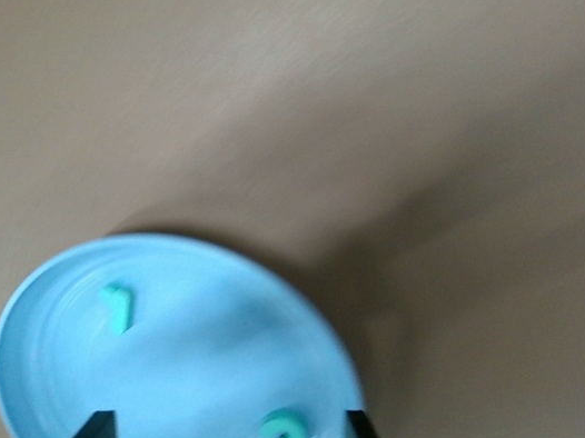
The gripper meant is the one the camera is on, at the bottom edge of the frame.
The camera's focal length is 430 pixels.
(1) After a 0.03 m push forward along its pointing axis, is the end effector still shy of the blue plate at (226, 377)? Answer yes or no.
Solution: Yes
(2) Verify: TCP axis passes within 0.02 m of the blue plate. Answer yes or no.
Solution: Yes
